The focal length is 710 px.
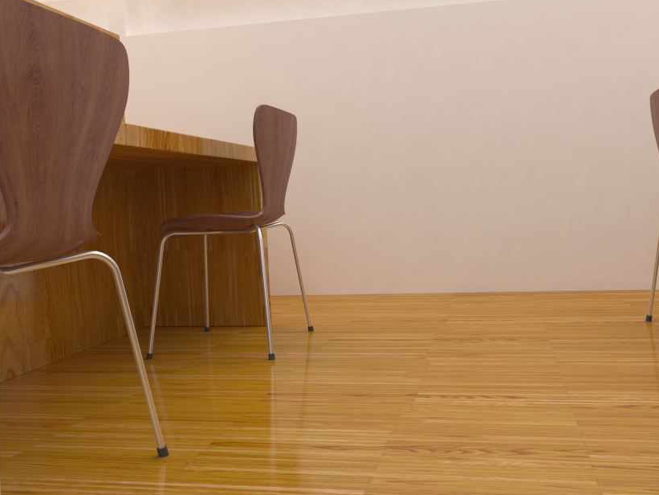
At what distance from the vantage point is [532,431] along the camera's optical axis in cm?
125

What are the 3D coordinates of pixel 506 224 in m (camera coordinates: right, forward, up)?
(0.75, 2.97, 0.10)

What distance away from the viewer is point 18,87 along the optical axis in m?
0.90

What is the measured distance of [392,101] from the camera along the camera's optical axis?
304cm

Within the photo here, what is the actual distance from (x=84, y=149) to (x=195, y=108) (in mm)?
2270

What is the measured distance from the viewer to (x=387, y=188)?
308cm

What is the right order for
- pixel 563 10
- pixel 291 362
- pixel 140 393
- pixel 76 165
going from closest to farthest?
pixel 76 165, pixel 140 393, pixel 291 362, pixel 563 10

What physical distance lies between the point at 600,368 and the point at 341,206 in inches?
65.1

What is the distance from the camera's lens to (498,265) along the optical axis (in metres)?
2.99

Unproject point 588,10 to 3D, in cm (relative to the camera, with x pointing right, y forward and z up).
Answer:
(104, 283, 95)

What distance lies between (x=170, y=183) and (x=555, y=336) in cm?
137

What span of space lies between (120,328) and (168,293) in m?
0.22

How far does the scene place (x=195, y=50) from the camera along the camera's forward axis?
323 centimetres

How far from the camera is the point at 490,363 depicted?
5.75ft

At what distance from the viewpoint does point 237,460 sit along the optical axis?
118 centimetres

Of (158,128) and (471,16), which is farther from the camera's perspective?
(158,128)

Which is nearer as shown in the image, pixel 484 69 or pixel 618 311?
pixel 618 311

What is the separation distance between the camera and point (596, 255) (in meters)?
2.90

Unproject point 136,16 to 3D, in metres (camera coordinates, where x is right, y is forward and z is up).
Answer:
(-0.91, 3.41, 1.09)

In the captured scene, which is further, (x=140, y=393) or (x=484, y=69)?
(x=484, y=69)

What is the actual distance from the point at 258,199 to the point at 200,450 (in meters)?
1.28

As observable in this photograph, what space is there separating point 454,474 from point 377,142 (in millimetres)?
2151

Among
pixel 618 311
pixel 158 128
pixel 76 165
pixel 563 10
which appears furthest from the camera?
pixel 158 128
